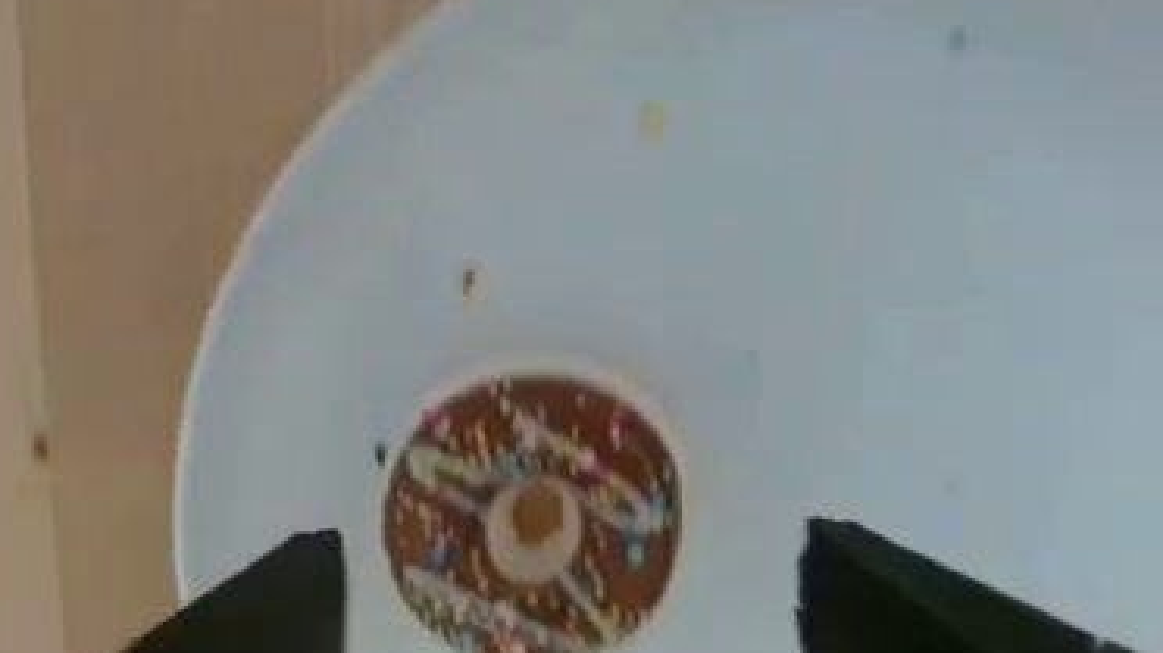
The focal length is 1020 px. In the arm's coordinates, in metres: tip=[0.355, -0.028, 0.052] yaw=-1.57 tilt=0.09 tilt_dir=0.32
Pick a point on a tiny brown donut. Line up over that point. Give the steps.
Tiny brown donut: at (529, 517)
Where the gripper would land: (550, 442)
Gap right in the picture: about -0.003 m
Gap up in the picture: about -0.012 m
Picture right, in the arm's axes = (cos(yaw), sin(yaw)) = (cos(-1.57), sin(-1.57)) = (0.001, -1.000)
Picture up, in the arm's axes = (-sin(yaw), cos(yaw)) = (1.000, 0.001)
Move = gap right * picture right + gap up * picture up = -0.003 * (0.001, -1.000) + (-0.012) * (1.000, 0.001) = (-0.012, 0.003) m
Goal = tip + move = (0.355, -0.028) + (-0.012, 0.003) = (0.343, -0.025) m
Length of the move = sqrt((-0.012)^2 + 0.003^2) = 0.012 m
Lined up before the move (within 0.02 m)? 0.012 < 0.02, so yes
